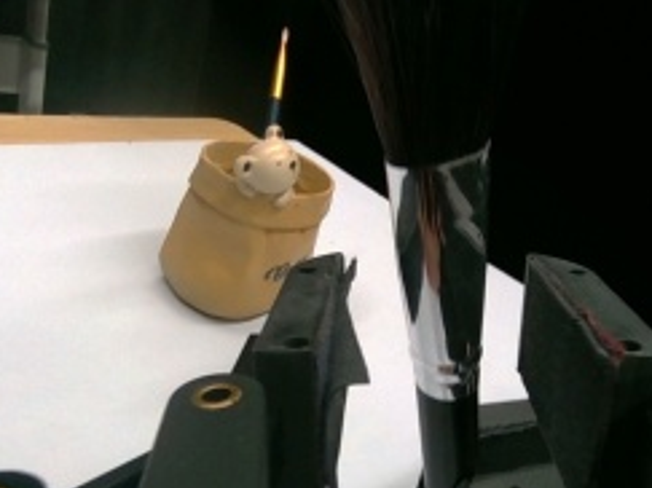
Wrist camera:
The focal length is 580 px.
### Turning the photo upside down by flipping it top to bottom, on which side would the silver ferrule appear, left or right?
Right.

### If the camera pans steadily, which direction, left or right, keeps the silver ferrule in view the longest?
Right.

